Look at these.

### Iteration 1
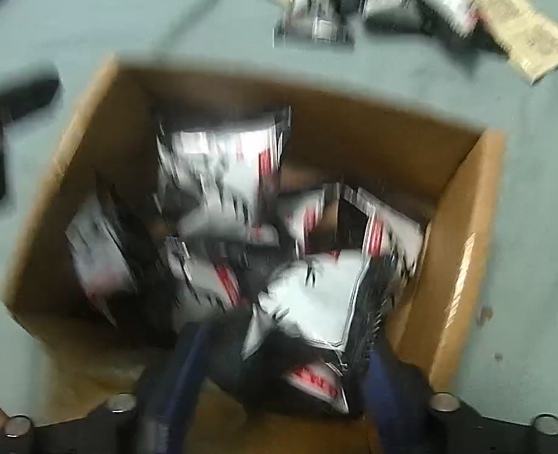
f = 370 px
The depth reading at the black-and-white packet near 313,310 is twelve centimetres.
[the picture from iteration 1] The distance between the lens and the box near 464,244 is eleven centimetres.
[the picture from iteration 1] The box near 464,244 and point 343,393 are seven centimetres apart.

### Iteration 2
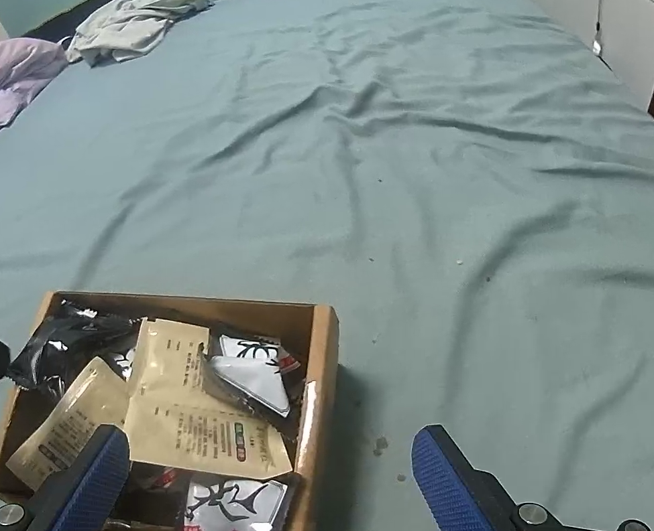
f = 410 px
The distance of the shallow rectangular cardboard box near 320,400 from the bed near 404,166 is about twenty-four centimetres.
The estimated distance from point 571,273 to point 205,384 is twenty-six centimetres.
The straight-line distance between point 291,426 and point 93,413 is ten centimetres.
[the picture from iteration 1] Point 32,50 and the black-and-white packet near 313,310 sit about forty-two centimetres from each other.
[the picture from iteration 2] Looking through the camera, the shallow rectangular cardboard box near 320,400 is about seventeen centimetres away.
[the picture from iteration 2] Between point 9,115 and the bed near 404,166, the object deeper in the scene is point 9,115.
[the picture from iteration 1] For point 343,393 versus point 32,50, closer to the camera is point 343,393.
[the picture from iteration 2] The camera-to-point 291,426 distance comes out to seventeen centimetres.
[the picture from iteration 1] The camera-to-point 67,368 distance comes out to twelve centimetres.
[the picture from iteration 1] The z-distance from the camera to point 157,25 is twenty-seven centimetres.
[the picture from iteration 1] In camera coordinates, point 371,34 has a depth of twenty-three centimetres.
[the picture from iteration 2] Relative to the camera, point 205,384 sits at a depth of nineteen centimetres.
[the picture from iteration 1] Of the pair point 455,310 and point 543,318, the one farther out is point 543,318.
